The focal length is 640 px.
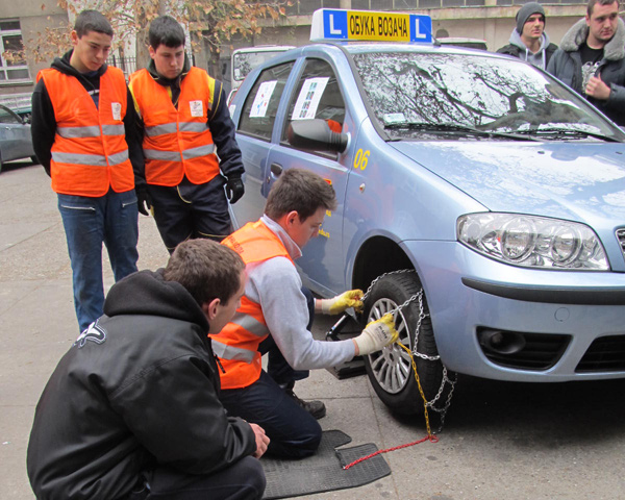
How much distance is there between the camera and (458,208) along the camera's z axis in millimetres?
2473

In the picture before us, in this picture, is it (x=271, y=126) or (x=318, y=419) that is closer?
(x=318, y=419)

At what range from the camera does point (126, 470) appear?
1.76 meters

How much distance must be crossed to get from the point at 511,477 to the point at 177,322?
4.96 feet

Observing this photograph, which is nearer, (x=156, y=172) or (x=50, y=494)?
(x=50, y=494)

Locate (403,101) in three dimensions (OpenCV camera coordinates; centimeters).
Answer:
(47, -77, 333)

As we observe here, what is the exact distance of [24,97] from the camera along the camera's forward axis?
1542 centimetres

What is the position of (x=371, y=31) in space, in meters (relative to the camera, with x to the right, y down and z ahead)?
(0.39, -1.45, 4.26)

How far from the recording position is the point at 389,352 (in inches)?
114

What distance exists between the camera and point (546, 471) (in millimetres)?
2510

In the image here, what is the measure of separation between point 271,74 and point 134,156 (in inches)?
55.1

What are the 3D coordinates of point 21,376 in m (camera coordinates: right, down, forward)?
(-1.62, 0.70, 3.58)

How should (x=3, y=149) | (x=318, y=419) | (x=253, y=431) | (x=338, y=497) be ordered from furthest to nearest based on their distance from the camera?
1. (x=3, y=149)
2. (x=318, y=419)
3. (x=338, y=497)
4. (x=253, y=431)

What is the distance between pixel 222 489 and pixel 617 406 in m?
2.02

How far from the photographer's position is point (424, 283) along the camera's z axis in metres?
2.61

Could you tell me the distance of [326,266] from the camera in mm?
3479

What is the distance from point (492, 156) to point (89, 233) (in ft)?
7.21

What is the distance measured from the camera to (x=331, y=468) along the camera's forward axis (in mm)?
2645

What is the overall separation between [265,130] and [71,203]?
1469 mm

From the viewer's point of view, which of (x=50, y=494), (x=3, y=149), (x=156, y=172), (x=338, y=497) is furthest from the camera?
(x=3, y=149)

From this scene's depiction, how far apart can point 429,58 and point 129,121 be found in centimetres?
176

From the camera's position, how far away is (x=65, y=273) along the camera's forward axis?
5.68 meters

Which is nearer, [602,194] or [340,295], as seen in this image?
[602,194]
